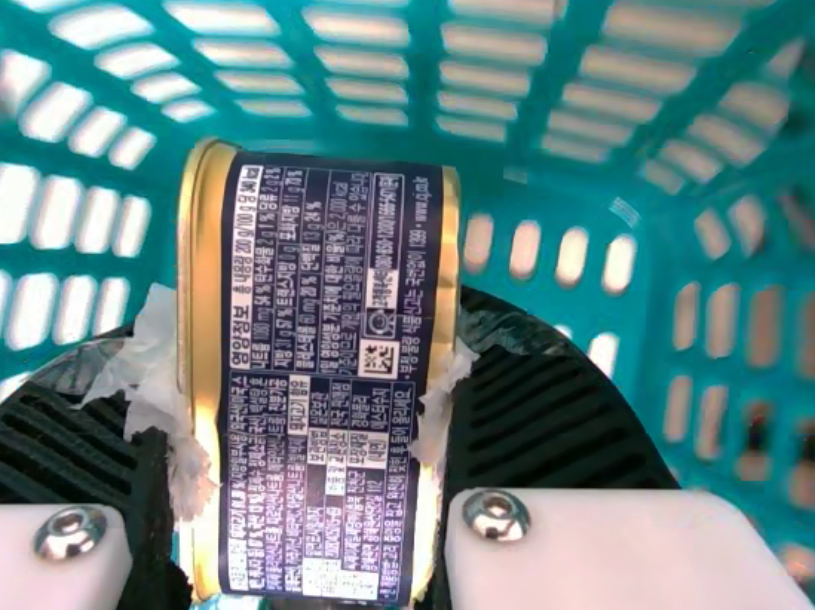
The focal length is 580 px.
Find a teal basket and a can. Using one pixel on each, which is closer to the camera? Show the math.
Teal basket: at (630, 110), depth ≈ 15.8 cm
Can: at (319, 266), depth ≈ 9.9 cm
Comparison: 9.9 < 15.8
Closer to the camera: can
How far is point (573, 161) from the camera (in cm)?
19.8
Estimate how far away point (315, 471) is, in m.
0.103
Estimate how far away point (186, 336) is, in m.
0.101
